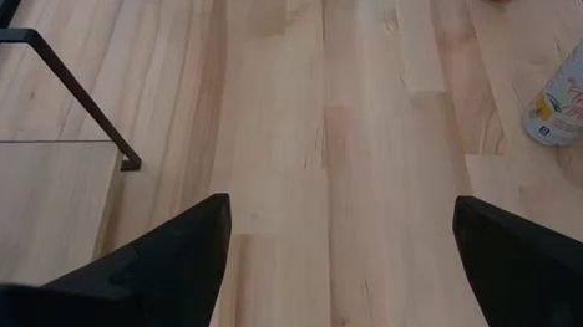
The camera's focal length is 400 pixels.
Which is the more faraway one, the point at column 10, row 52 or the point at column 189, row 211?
point at column 10, row 52

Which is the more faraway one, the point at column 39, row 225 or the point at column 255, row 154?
point at column 255, row 154

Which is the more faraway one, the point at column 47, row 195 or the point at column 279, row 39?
point at column 279, row 39

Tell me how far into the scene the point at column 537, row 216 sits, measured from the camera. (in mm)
366

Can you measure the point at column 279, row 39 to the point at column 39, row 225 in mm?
308

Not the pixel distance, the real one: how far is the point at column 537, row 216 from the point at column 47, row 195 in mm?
436

